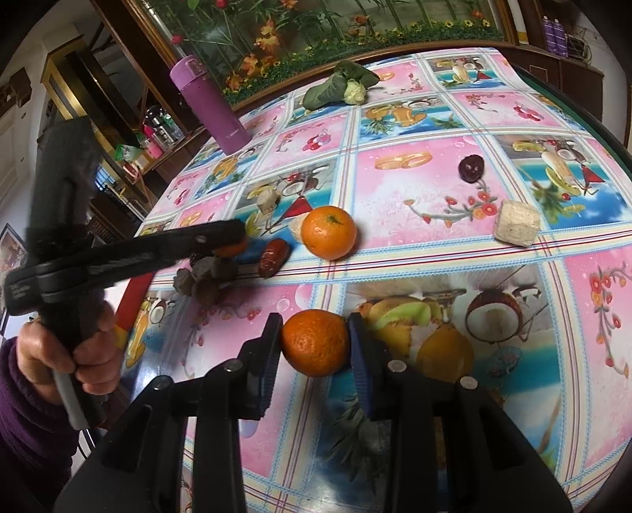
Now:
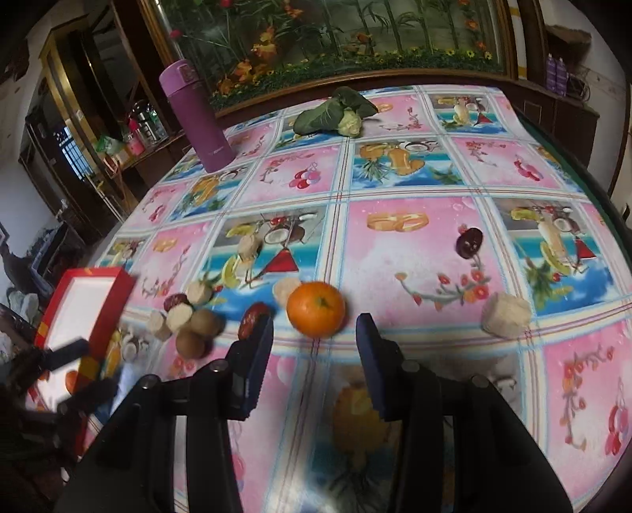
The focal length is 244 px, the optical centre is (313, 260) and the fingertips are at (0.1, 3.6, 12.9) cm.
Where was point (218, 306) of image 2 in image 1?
[240, 254]
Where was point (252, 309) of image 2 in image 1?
[271, 244]
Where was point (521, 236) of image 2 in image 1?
[524, 163]
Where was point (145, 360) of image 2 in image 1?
[172, 316]
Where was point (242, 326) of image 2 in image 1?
[262, 261]
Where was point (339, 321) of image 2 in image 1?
[351, 240]
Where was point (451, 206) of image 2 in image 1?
[453, 144]
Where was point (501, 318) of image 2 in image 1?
[509, 219]
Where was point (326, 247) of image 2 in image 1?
[338, 189]
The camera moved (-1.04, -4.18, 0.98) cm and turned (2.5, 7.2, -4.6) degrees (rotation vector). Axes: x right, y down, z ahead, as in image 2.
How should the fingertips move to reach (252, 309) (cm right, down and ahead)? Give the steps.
In image 1: (271, 244)
Lens distortion: small
With the camera's turn undone = (271, 244) rotated by (-2.5, -7.2, 4.6) degrees = (240, 250)
Disparity in y = 250 - 309 = -59 px
Pixels from centre = 250 - 260 = -10 px
Depth = (focal length * move down - pixels from centre * move ahead) / disparity = (244 * (-4.18) - (-10) * 0.98) / (-59) = (-1019.92 - (-9.8)) / (-59) = -1010.12 / (-59) = 17.1 cm
Right of the camera ~ -4.4 cm
Down from the camera ~ 3.6 cm
From the fingertips = (right, down, depth) - fingertips = (-4.4, 3.6, 17.1) - (0.1, 3.6, 12.9) = (-4.5, 0.0, 4.2) cm
Between the fingers? no
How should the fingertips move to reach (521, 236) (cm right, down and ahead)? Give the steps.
In image 1: (524, 163)
Lens distortion: too large to triangulate
Estimated depth ~ 15.1 cm
Right of the camera ~ 17.9 cm
Down from the camera ~ -2.1 cm
From the fingertips = (right, down, depth) - fingertips = (17.9, -2.1, 15.1) - (0.1, 3.6, 12.9) = (17.8, -5.7, 2.2) cm
Between the fingers? no
